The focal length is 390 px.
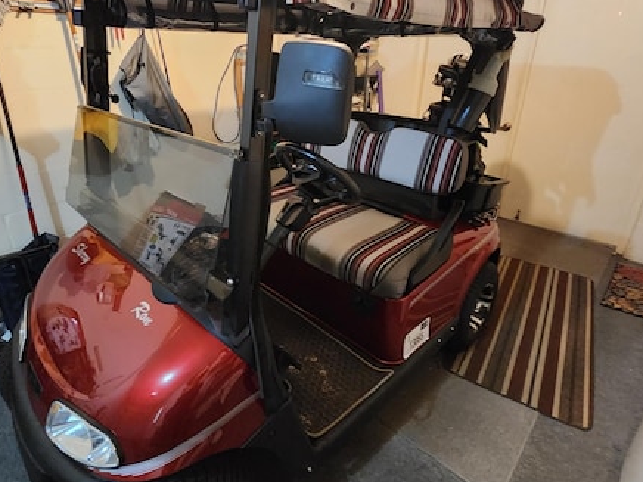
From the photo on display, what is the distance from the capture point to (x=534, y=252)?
3.51m

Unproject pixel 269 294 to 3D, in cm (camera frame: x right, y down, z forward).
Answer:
(-29, 27, 208)

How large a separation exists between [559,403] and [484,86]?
1547mm

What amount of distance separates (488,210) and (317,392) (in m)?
1.25

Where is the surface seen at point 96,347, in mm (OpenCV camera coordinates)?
(-601, 280, 997)

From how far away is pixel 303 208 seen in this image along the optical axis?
3.68ft

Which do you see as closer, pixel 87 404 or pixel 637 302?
pixel 87 404

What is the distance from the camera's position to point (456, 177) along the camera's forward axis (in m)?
1.85

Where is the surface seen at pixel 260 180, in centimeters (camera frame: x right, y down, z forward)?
(-15, -15, 91)

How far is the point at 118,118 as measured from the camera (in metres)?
1.29

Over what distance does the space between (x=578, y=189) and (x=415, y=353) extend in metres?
2.76

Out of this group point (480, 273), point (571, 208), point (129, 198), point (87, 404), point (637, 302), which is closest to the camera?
point (87, 404)

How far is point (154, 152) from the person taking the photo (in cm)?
120

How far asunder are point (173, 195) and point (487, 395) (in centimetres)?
180

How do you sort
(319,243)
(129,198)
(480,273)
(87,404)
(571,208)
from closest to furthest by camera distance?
(87,404), (129,198), (319,243), (480,273), (571,208)

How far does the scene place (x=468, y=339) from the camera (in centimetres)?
231

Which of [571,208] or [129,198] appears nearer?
[129,198]

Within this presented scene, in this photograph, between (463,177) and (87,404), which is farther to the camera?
(463,177)

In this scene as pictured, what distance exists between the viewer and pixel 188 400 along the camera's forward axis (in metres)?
0.93

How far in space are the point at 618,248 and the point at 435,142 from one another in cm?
256

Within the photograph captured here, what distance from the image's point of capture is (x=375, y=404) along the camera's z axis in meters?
1.59

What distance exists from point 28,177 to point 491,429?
8.72 ft

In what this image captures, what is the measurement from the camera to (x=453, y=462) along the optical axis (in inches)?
69.0
